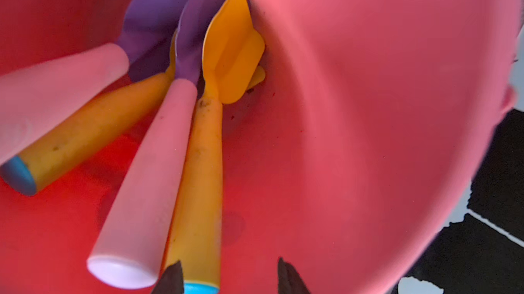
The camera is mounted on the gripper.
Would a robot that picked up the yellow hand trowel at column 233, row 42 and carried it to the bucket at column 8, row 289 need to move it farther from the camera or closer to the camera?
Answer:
Closer
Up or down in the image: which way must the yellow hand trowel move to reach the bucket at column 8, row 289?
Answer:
Down
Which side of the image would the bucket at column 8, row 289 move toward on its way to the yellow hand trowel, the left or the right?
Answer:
Right
